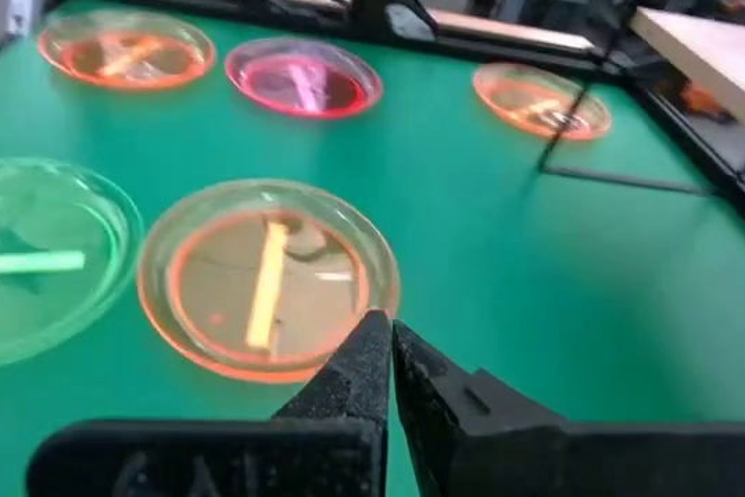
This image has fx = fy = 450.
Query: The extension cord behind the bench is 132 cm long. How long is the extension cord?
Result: 132 cm
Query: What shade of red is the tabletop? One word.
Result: Green
Query: So is the central yellowish plate at (264, 275) left of the fingers, or right of them?
Result: left
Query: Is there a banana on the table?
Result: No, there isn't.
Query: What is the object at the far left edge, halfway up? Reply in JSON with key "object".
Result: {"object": "green transparent plate"}
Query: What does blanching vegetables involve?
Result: Brief boiling, then ice water
